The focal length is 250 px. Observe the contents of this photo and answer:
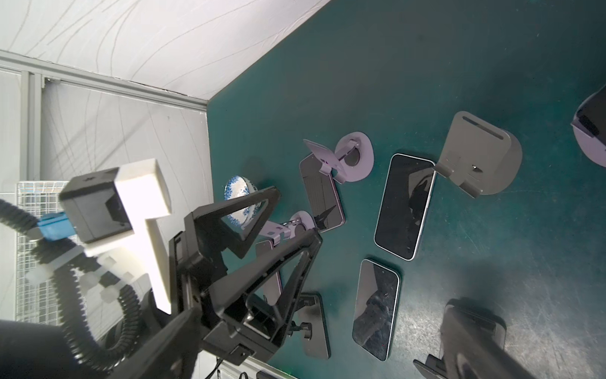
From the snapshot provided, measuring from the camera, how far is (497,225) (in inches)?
12.18

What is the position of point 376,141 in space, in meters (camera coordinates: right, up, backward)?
(0.128, 0.078, -0.429)

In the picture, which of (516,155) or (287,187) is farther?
(287,187)

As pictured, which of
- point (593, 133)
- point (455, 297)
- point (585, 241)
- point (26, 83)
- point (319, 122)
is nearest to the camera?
point (593, 133)

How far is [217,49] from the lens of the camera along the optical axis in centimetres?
61.9

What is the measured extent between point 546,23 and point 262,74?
0.56 metres

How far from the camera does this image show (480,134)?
0.806 feet

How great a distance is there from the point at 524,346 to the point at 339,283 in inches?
10.84

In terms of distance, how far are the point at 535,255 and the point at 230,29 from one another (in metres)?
0.66

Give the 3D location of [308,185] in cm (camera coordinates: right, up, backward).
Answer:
(1.4, 1.0, -53.9)

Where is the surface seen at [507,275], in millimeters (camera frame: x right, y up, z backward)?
(256, -100, -303)

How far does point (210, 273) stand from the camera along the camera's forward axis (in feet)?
0.63

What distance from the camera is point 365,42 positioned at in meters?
0.44

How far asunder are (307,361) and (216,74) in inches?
28.39

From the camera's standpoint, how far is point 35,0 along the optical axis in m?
0.44

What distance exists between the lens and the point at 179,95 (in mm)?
812

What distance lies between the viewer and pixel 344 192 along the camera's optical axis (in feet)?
1.56

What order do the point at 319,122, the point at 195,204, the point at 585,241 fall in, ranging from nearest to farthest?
the point at 585,241 → the point at 319,122 → the point at 195,204

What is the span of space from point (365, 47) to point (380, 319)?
44.4cm

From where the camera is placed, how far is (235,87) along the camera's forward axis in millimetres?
753

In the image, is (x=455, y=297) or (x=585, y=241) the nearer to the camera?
(x=585, y=241)

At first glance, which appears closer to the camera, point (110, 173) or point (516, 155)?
point (110, 173)

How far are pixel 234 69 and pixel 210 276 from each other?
653 mm
